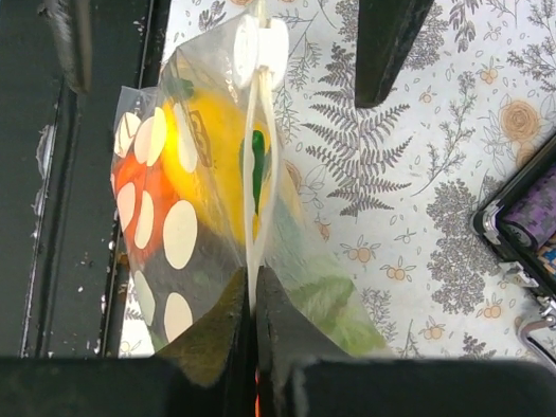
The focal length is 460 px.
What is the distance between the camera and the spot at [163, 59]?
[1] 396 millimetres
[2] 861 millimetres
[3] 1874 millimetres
1
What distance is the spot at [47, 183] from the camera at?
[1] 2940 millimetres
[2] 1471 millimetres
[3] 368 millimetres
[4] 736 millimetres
3
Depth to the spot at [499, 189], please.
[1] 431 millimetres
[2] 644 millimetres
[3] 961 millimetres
1
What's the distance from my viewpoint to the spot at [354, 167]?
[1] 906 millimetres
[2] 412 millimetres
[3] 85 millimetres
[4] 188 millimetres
2
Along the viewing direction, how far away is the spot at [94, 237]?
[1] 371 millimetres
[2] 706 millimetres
1
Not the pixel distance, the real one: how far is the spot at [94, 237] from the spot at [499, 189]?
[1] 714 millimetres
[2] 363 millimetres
2
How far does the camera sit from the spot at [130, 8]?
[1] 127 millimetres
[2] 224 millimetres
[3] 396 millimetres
3
